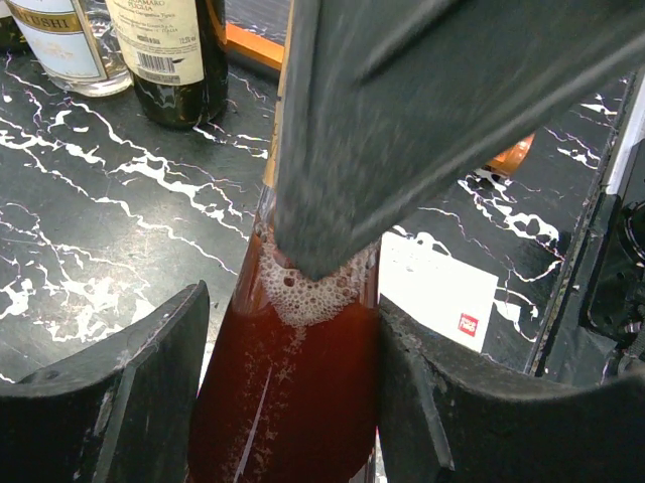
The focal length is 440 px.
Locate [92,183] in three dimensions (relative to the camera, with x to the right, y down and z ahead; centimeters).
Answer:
(-17.3, -4.3, 31.4)

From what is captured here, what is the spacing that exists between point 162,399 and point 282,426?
0.028 m

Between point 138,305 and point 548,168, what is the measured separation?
350mm

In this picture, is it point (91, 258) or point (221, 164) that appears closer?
point (91, 258)

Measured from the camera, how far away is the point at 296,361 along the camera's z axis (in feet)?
0.324

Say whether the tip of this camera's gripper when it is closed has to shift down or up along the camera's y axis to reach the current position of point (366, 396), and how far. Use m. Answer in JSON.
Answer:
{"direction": "down", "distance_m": 0.019}

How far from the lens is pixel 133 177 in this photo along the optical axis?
321mm

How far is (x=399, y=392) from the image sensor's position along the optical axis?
0.334 feet

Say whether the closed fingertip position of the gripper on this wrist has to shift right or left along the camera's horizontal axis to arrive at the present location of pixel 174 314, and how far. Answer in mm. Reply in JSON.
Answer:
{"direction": "left", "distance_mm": 26}

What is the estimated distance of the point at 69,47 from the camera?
294 millimetres

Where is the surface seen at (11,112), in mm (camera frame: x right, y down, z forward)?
(-248, -103, 327)

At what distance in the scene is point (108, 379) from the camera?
7.1 cm

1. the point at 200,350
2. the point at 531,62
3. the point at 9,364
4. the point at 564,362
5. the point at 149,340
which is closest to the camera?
the point at 531,62

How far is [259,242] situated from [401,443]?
0.185 feet

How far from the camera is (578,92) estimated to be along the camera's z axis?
0.064 metres

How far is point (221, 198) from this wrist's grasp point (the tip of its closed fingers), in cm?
19.5

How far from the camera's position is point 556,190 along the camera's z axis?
379 millimetres

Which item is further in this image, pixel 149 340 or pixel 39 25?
pixel 39 25

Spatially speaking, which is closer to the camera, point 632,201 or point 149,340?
point 149,340

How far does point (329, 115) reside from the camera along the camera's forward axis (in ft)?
0.241

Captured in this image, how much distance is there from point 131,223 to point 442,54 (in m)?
0.287

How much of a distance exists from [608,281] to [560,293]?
0.038 metres

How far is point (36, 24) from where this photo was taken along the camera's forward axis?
277 mm

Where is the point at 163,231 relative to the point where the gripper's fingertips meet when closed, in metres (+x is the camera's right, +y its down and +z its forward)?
(-0.101, -0.026, 0.159)

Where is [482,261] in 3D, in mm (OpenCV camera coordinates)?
(121, 15, 341)

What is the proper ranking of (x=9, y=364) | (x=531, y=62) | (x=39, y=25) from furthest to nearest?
(x=39, y=25)
(x=9, y=364)
(x=531, y=62)
